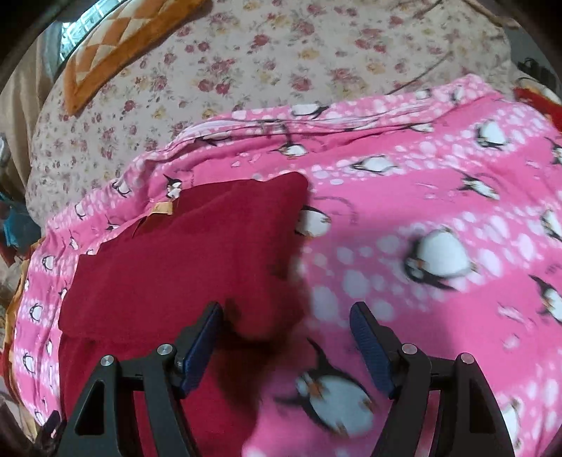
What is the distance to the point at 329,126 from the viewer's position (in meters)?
0.235

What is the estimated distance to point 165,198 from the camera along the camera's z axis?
0.984ft

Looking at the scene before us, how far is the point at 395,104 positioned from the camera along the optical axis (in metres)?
0.216

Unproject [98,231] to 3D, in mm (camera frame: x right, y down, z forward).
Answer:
(-402, -38, 348)

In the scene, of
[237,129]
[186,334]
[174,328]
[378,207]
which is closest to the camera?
[186,334]

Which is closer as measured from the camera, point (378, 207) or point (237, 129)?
point (378, 207)

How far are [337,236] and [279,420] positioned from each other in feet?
0.435

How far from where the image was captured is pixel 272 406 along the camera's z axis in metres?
0.096

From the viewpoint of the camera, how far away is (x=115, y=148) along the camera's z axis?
0.939 feet

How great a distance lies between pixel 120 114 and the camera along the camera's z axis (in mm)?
257

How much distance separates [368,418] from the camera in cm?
7.9

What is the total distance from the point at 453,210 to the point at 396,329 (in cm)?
11.5

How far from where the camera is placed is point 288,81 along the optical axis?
9.44 inches

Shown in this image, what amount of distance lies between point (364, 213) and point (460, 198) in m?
0.097

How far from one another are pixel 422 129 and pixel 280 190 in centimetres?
22.2

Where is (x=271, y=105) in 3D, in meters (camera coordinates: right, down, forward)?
(-0.015, -0.199, 0.254)

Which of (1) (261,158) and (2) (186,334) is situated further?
(1) (261,158)
